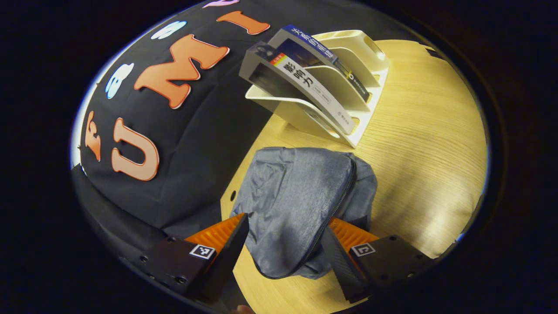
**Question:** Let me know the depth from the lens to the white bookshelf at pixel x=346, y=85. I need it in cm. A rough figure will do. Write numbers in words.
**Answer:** twenty centimetres

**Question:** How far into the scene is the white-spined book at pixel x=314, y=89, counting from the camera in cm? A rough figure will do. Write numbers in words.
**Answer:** nineteen centimetres

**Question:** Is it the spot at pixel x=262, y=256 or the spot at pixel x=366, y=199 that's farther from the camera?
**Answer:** the spot at pixel x=262, y=256

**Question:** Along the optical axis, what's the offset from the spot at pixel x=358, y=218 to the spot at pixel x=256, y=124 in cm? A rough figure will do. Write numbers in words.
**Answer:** fifty centimetres

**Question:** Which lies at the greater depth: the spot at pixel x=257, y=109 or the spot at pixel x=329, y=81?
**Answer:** the spot at pixel x=257, y=109

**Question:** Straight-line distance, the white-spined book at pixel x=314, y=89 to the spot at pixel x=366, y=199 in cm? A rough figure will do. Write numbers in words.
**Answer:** twenty-one centimetres

